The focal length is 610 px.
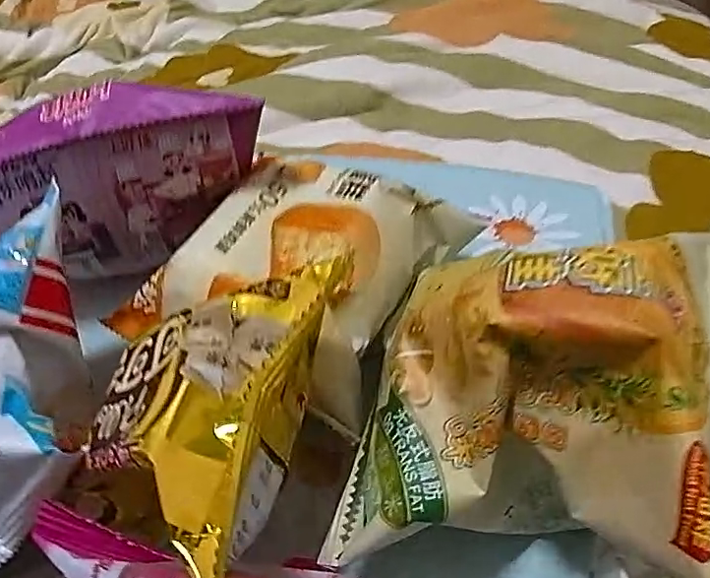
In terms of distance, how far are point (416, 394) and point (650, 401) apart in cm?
5.9

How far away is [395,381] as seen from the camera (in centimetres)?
15.7

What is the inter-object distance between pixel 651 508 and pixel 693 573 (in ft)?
0.055

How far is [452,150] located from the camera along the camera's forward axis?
0.643m

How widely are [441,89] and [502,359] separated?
662mm

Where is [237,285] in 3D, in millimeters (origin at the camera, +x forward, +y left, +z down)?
(188, 36, -2)

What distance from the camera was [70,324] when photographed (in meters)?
0.180

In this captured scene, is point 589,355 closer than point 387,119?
Yes

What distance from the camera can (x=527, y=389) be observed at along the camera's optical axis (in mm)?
135

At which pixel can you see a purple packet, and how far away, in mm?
(124, 174), 210 mm

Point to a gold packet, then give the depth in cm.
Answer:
(222,401), 13.0 cm

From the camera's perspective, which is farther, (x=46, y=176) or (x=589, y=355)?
(x=46, y=176)

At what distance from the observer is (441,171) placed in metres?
0.305

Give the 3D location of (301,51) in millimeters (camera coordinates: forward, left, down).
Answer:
(845, 61, -353)

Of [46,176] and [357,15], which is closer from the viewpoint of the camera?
[46,176]

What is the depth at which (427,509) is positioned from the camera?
0.137 m

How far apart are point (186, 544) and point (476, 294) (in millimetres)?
87

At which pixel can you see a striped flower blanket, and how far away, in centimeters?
(527,56), 76.8 centimeters

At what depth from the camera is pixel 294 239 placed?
197 millimetres

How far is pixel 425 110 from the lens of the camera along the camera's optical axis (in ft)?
2.321
